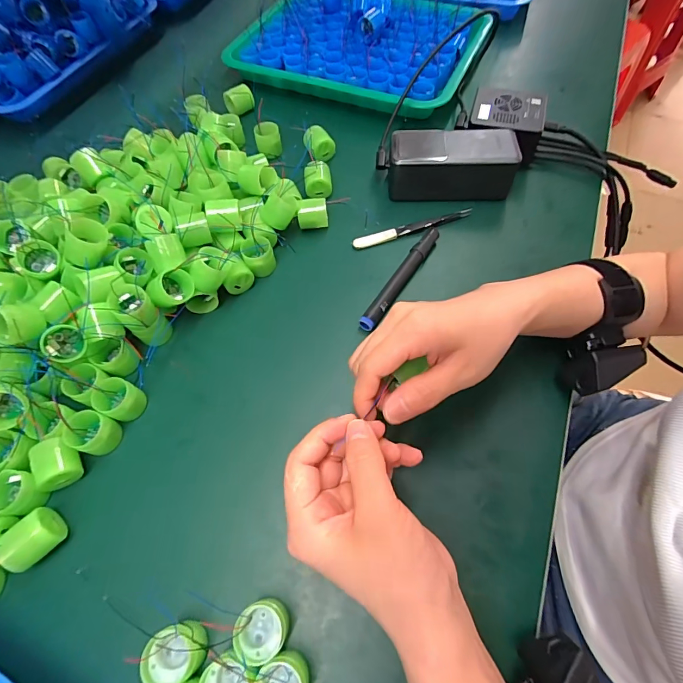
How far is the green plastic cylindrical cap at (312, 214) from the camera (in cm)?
39.1
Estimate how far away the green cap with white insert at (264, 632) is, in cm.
23.5
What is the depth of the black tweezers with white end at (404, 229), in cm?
39.3
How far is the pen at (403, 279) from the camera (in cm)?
35.9
